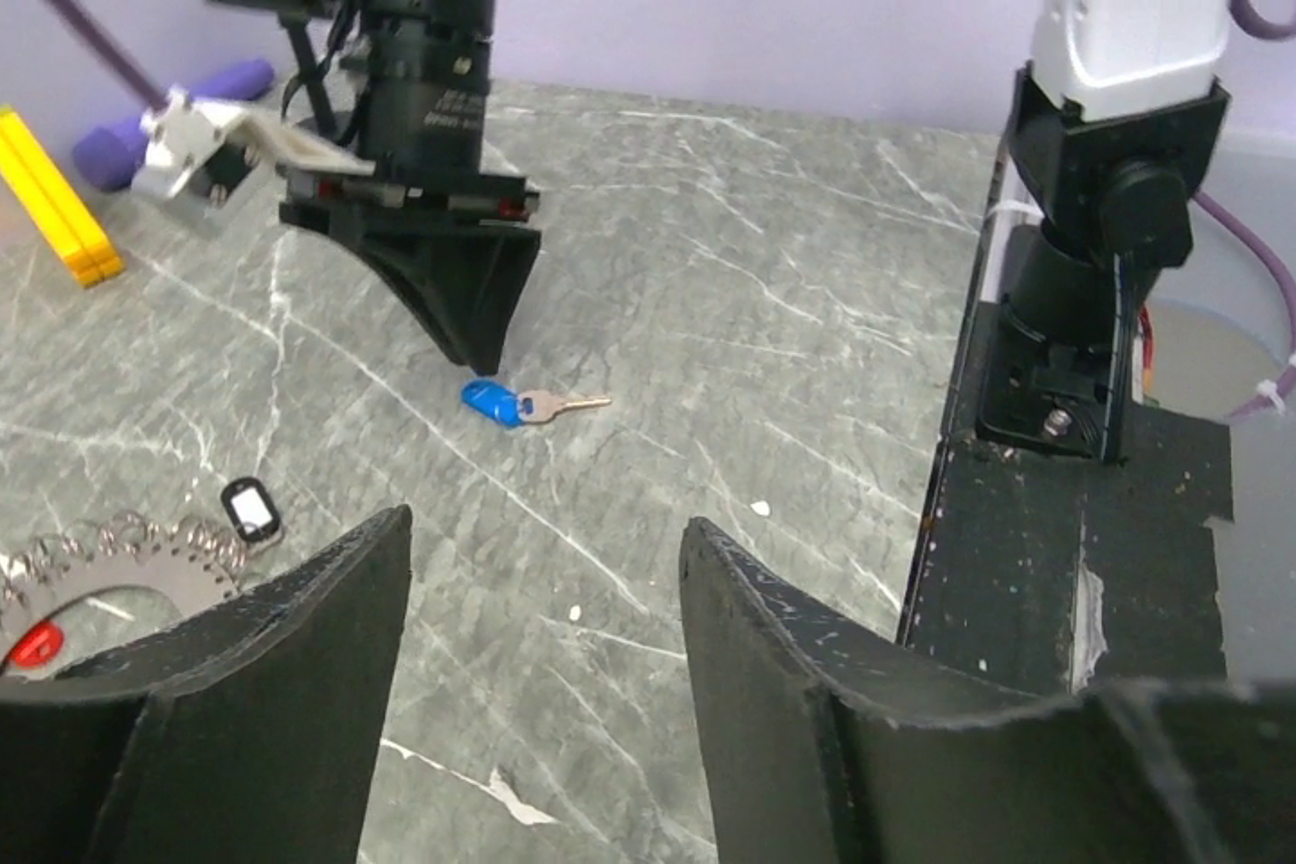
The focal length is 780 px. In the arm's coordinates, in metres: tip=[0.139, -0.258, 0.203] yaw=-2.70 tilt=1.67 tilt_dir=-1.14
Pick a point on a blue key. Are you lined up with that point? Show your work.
Blue key: pixel (490, 396)
Spot straight below the gripper: (601, 852)
Error right in the image ≈ -0.060 m
Error up in the image ≈ 0.243 m
Image right, in the arm's axes = (cos(yaw), sin(yaw)) = (cos(-2.70), sin(-2.70)) = (-0.904, -0.427)
Image up, in the arm's axes = (-sin(yaw), cos(yaw)) = (0.427, -0.904)
Move = error right * image right + error up * image up = -0.060 * (-0.904, -0.427) + 0.243 * (0.427, -0.904) = (0.158, -0.194) m
New position = tip + move = (0.139, -0.258) + (0.158, -0.194) = (0.297, -0.452) m
Distance to move = sqrt(0.158^2 + (-0.194)^2) = 0.250 m
Lined up (within 0.02 m)? 0.250 >= 0.02, so no
